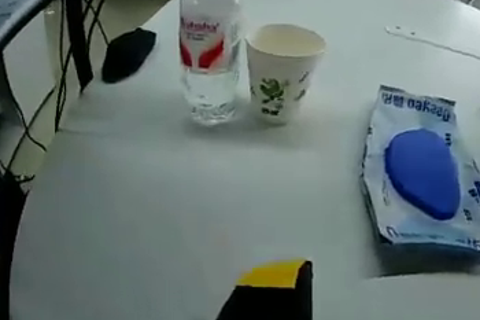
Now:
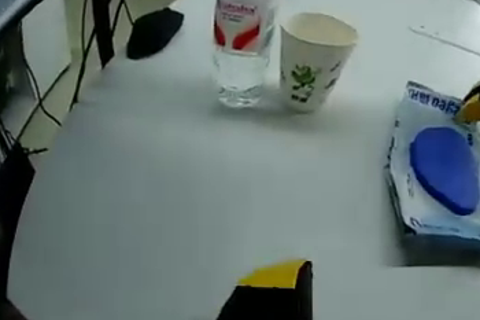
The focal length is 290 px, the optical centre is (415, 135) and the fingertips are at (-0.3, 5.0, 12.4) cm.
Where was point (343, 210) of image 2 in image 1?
[319, 223]
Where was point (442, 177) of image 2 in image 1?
[419, 182]
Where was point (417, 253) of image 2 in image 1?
[395, 262]
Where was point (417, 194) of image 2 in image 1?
[393, 201]
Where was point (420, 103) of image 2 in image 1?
[394, 107]
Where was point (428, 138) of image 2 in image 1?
[404, 142]
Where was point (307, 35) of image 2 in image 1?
[273, 47]
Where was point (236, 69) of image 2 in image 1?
[205, 87]
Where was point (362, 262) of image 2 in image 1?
[342, 274]
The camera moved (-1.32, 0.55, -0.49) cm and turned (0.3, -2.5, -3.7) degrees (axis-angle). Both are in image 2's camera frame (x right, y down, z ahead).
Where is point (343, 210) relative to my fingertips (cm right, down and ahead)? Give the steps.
Match in image 1: (319, 223)
Lens distortion: too large to triangulate
Depth ≈ 21.7 cm
Right of the camera ≈ -5.6 cm
Down from the camera ≈ 5.9 cm
From the fingertips = (right, down, depth) - fingertips = (-5.6, 5.9, 21.7) - (-0.3, 5.0, 12.4) = (-5.3, 0.9, 9.3) cm
If I closed now, would that point be between the fingertips? no
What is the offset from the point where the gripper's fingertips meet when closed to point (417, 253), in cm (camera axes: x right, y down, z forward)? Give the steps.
Match in image 1: (395, 262)
Lens distortion: too large to triangulate
Depth ≈ 21.5 cm
Right of the camera ≈ 0.2 cm
Down from the camera ≈ 9.3 cm
From the fingertips = (right, down, depth) - fingertips = (0.2, 9.3, 21.5) - (-0.3, 5.0, 12.4) = (0.5, 4.3, 9.1) cm
If I closed now, would that point be between the fingertips? no
